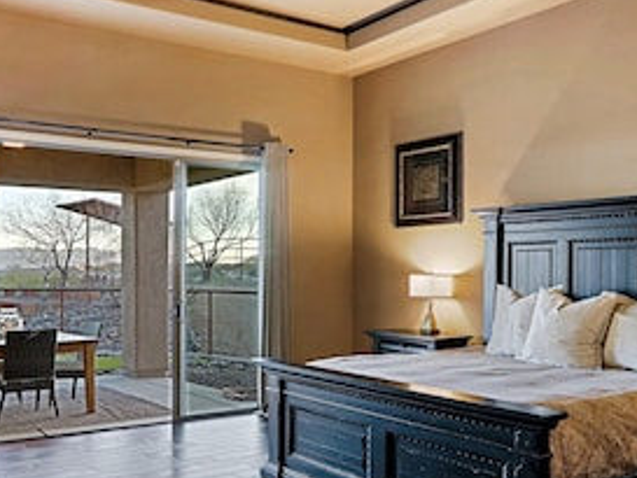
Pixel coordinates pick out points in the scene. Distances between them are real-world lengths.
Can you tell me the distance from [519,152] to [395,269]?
1.63m

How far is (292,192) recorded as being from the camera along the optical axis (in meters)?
6.80

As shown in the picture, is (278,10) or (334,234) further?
(334,234)

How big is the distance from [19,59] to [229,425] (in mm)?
3349

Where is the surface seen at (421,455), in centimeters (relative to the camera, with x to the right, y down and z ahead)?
(48, 103, 347)

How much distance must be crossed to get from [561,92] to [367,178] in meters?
2.11

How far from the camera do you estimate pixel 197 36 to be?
234 inches

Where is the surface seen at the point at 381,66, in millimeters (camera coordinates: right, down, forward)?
(559, -1599, 6909)

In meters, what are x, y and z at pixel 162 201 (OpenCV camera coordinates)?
(-1.61, -0.37, 7.26)

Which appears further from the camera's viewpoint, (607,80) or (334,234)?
(334,234)

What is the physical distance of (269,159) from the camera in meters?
6.49

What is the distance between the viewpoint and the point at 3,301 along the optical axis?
620 cm

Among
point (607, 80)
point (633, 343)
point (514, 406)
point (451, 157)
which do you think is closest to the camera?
point (514, 406)

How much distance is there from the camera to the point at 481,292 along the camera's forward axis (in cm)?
594

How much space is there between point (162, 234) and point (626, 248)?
4452 millimetres

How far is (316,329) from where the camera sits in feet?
22.7

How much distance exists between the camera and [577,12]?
17.7 ft

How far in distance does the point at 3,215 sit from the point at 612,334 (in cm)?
461

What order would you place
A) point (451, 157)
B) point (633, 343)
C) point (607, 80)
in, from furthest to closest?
point (451, 157) > point (607, 80) > point (633, 343)

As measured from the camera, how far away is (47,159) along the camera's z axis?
6.69 metres

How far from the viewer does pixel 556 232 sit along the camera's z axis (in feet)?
17.2

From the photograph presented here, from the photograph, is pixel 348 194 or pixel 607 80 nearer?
pixel 607 80

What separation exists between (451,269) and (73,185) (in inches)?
143
